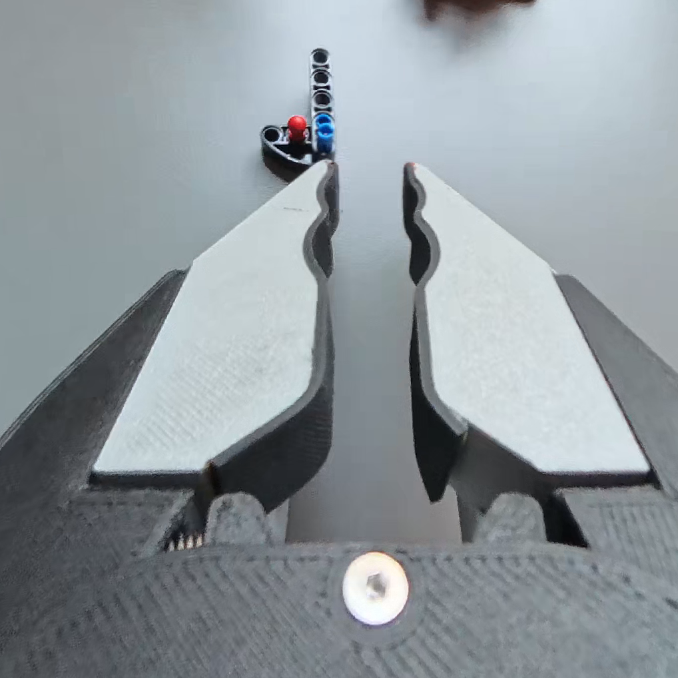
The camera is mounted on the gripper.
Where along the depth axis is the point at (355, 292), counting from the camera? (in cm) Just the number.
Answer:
16.4
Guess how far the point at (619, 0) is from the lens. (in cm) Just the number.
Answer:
18.4
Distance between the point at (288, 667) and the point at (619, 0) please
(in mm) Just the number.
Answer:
240
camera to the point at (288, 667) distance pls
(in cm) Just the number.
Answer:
5.3
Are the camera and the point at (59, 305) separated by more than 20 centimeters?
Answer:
nope
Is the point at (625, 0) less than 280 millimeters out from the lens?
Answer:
yep
